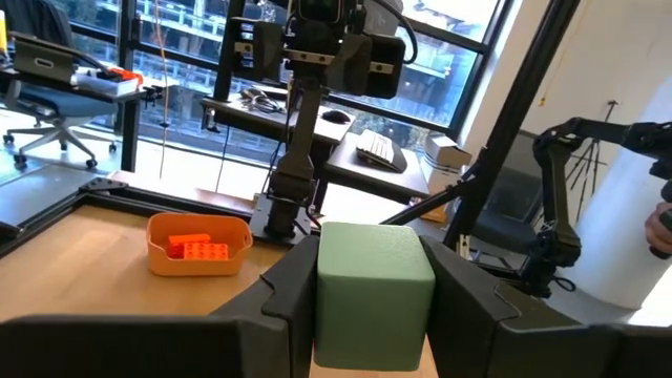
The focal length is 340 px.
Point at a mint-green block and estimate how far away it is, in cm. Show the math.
Location: (374, 292)
Endpoints: (317, 294), (430, 300)
Size in pixels = √((430 - 317)² + (300 - 294)²) = 113 px
True size ≈ 2.8 cm
Depth = focal length × true size / size in pixels = 340 × 2.8 / 113 = 8.4 cm
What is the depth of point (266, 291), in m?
0.07
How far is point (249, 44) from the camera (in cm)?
37.6
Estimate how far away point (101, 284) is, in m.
0.46
